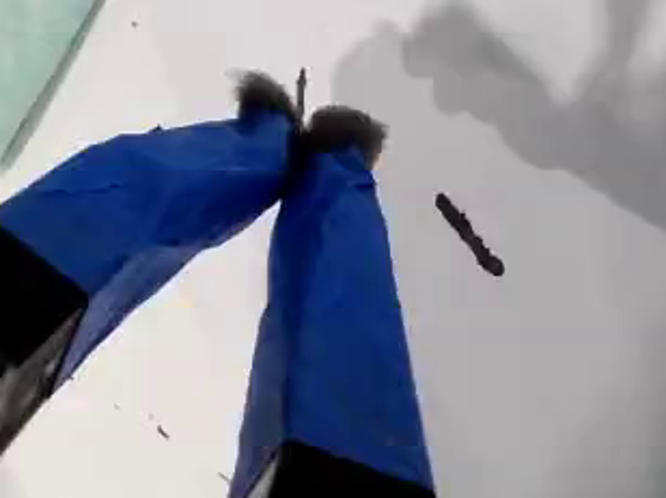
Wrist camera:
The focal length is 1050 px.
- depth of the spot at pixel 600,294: 192 mm
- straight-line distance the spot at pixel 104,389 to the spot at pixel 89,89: 84 mm
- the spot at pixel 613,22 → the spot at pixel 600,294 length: 48 mm
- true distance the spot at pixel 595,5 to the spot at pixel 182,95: 111 mm
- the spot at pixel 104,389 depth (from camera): 296 mm
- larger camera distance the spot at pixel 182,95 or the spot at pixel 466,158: The spot at pixel 182,95
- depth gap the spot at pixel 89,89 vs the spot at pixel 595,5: 98 mm
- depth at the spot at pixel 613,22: 183 mm
